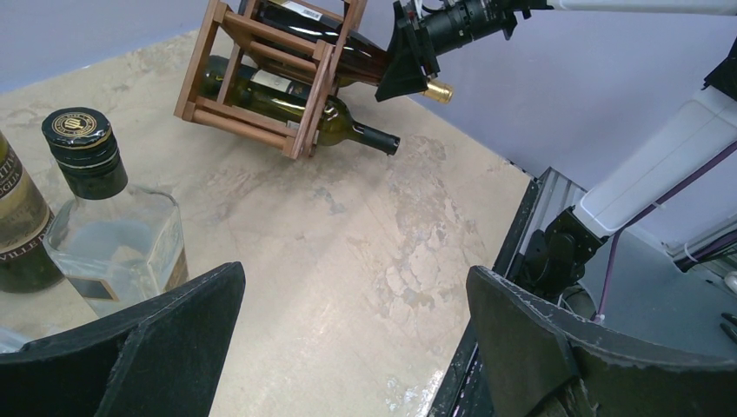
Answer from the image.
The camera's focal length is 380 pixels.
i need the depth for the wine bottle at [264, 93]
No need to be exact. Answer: 18 inches
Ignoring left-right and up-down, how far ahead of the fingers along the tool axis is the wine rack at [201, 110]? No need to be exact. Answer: 10 inches
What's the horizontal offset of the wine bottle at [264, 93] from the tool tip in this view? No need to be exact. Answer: left 5 inches
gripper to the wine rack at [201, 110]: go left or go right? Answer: left
